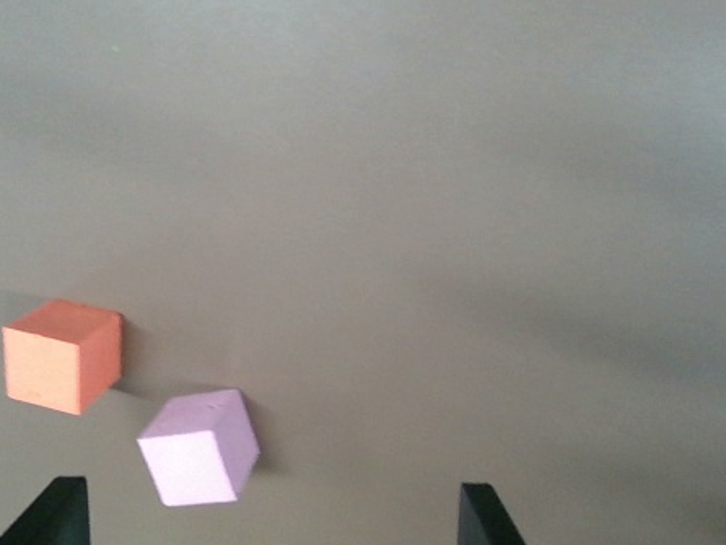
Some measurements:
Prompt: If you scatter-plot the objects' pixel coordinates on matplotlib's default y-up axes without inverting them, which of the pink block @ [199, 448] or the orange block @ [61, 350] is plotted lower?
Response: the orange block

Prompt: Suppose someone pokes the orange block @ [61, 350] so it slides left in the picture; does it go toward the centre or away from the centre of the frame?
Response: away from the centre

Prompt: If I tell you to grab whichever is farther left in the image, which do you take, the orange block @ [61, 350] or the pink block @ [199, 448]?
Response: the orange block

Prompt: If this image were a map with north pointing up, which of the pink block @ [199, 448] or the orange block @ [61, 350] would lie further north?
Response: the orange block

